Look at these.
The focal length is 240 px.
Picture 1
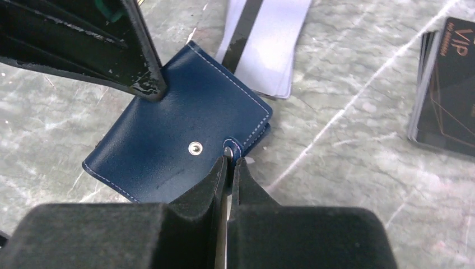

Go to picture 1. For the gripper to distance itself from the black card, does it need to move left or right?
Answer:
Left
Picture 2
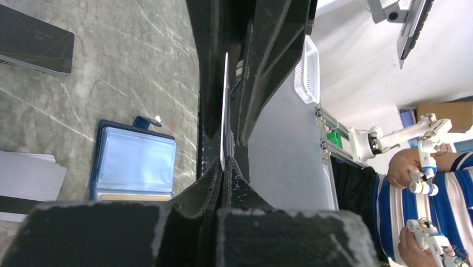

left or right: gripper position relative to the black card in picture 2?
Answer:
Right
